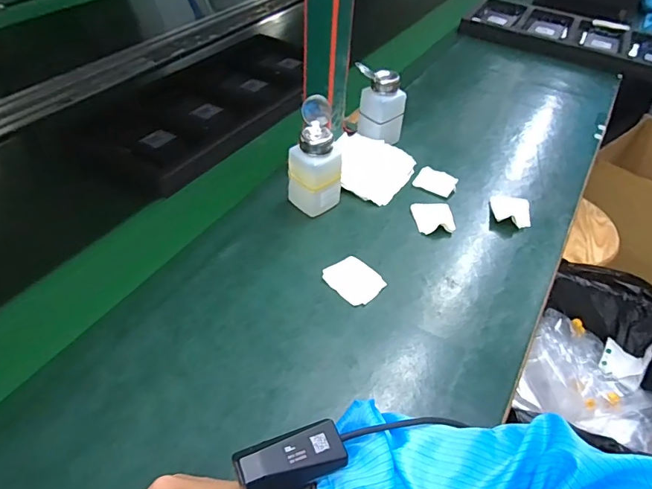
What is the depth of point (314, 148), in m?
0.494
